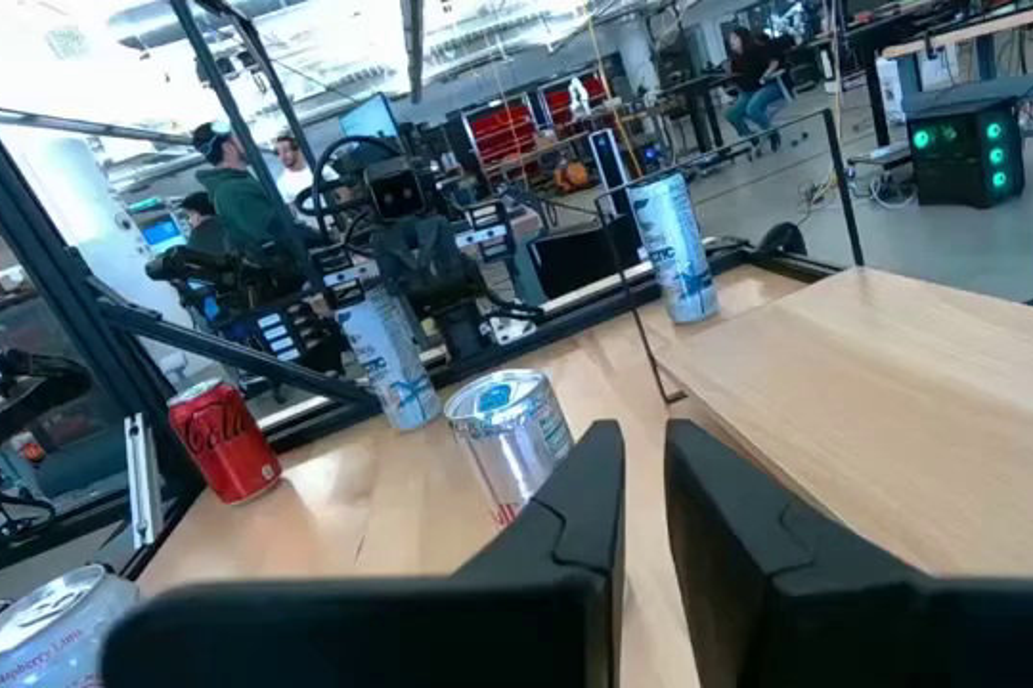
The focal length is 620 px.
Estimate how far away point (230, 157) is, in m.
2.944
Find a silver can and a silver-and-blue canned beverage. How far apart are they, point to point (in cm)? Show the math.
Silver can: pixel (504, 411), depth ≈ 28.1 cm
Silver-and-blue canned beverage: pixel (662, 203), depth ≈ 61.9 cm
Difference across the image ≈ 20.6 cm
Depth difference = 61.9 - 28.1 = 33.8 cm
Total distance = √(difference across the image² + depth difference²) = √(20.6² + 33.8²) = 39.6 cm
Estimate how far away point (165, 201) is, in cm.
368.9
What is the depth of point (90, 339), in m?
0.653
